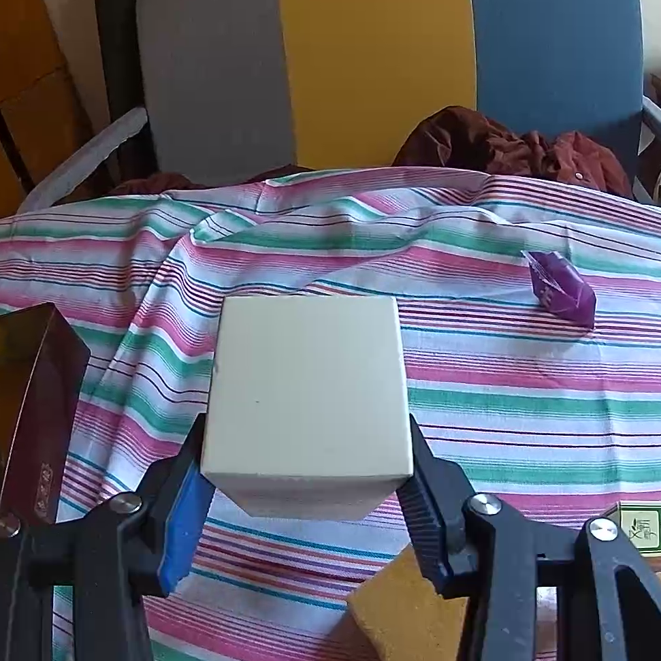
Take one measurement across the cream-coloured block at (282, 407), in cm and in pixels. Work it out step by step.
True span ≈ 4.9 cm
Opposite edges: (208, 406), (408, 409)
Span in the image = √((408 − 208)² + (409 − 406)²) = 200 px
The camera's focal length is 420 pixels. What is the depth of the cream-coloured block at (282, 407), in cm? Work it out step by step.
Depth = focal length × true span ÷ span in the image = 420 × 4.9 ÷ 200 = 10.3 cm
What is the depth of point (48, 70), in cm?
103.6
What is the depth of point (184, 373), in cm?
28.4
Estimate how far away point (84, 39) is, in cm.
103.9
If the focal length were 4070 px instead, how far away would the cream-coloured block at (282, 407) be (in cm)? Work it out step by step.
Depth = focal length × true span ÷ span in the image = 4070 × 4.9 ÷ 200 = 99.7 cm
